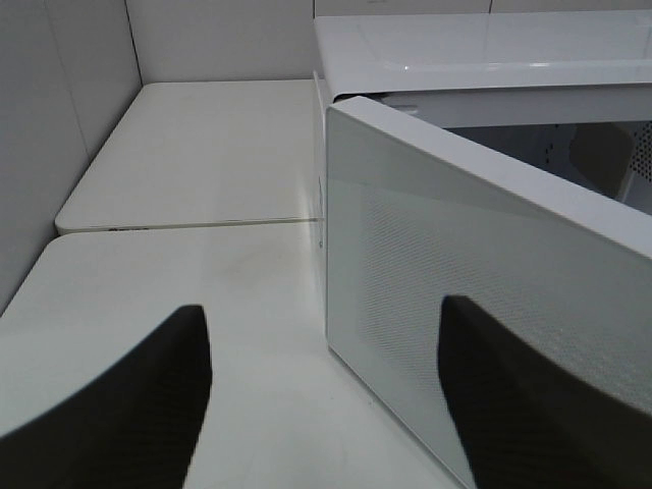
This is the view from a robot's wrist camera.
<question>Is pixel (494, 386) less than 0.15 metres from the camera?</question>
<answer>yes</answer>
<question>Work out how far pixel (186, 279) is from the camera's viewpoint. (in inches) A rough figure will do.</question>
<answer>22 inches</answer>
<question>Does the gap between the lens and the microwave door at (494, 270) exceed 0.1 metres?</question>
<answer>yes</answer>
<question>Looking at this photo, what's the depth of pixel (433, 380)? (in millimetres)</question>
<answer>330 millimetres</answer>
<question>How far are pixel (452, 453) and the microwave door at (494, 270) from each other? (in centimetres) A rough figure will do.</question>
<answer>16 centimetres</answer>
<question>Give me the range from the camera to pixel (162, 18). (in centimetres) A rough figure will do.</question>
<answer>102 centimetres</answer>
